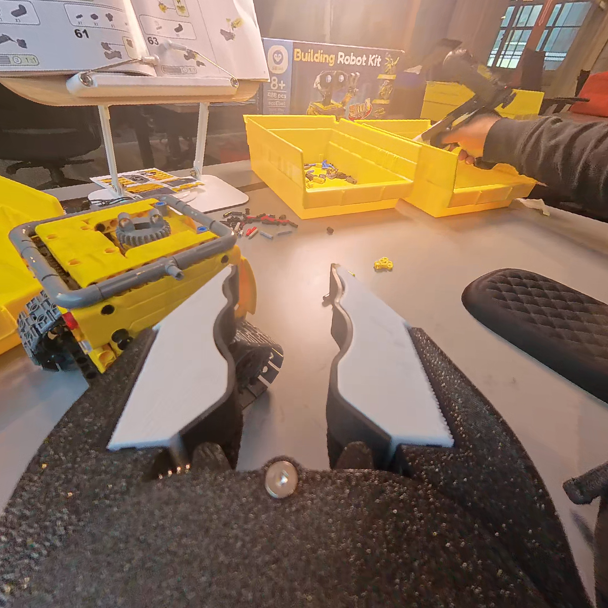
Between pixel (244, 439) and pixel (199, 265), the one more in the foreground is pixel (199, 265).
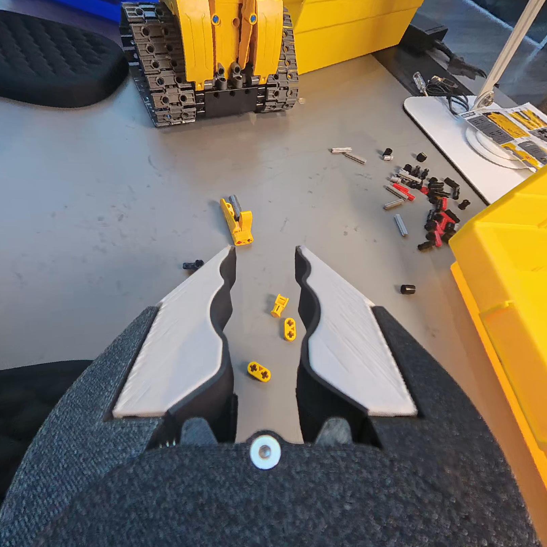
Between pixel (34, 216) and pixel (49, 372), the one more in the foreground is pixel (49, 372).
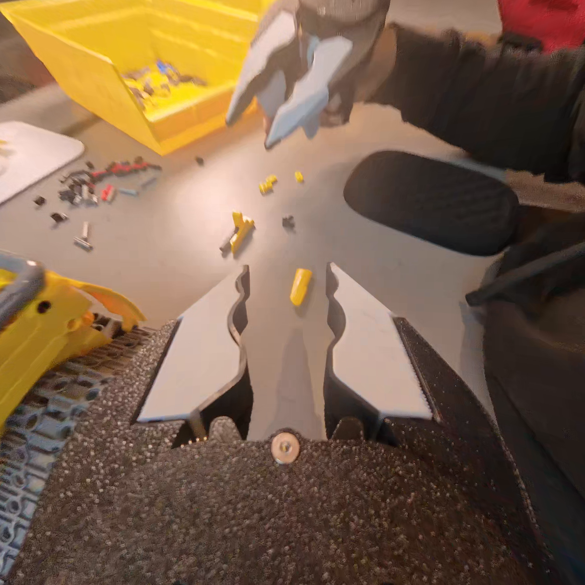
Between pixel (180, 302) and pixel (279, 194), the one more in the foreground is pixel (180, 302).
